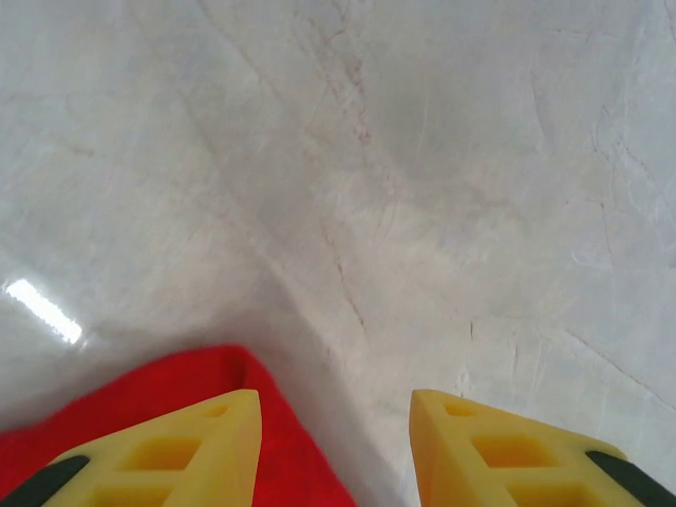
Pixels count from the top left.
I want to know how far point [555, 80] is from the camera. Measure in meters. 0.128
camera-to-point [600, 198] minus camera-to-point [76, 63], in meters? 0.041
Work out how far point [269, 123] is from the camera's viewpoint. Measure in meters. 0.115
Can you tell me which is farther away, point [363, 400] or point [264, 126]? point [363, 400]
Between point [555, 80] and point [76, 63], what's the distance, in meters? 0.136
